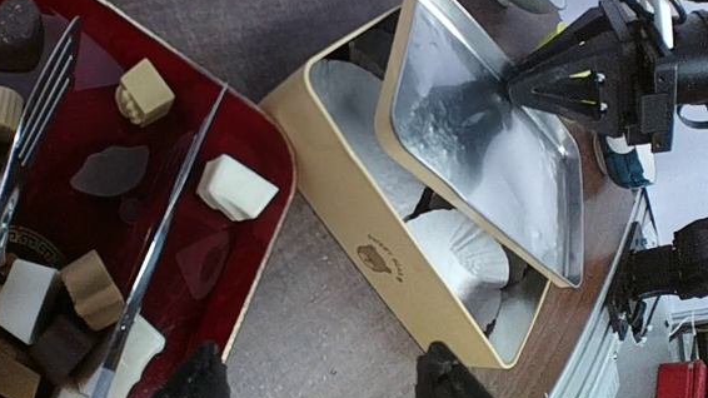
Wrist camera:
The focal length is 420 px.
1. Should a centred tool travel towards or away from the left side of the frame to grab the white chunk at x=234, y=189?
towards
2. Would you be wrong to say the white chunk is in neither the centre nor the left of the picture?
yes
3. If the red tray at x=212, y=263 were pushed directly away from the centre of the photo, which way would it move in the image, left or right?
left
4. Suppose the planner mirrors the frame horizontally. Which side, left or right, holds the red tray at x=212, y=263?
right
